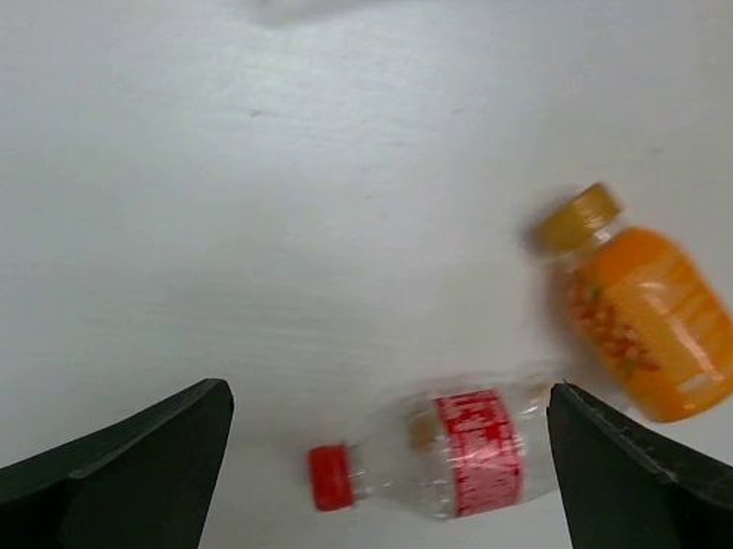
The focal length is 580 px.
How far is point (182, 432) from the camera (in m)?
0.121
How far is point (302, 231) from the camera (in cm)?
27.8
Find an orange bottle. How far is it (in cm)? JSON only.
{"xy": [661, 330], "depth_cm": 26.4}
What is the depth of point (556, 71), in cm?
29.4
